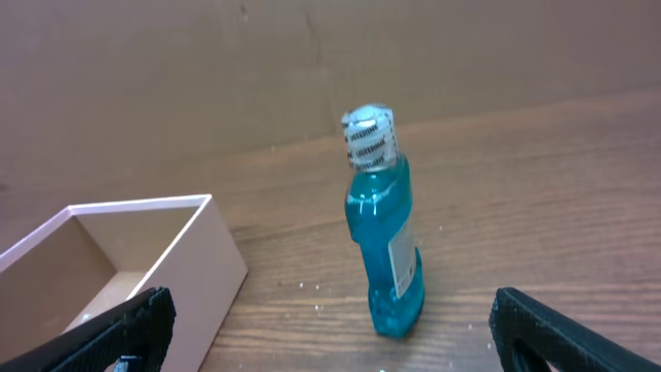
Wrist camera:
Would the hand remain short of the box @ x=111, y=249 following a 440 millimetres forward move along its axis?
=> No.
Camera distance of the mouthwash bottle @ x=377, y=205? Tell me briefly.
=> 197 millimetres from the camera.
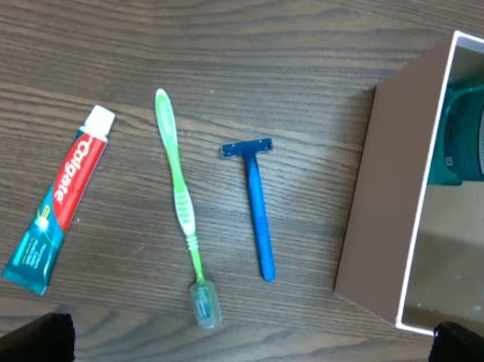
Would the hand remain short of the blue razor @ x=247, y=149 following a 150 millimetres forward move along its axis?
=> Yes.
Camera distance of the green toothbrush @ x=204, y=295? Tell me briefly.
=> 280 millimetres from the camera.
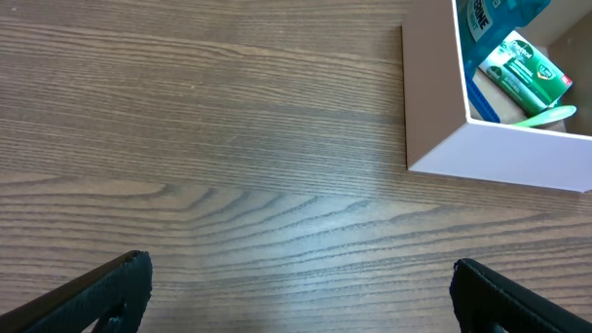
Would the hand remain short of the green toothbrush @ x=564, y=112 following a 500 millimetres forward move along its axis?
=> No.
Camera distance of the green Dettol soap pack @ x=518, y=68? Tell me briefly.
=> 329 millimetres from the camera.
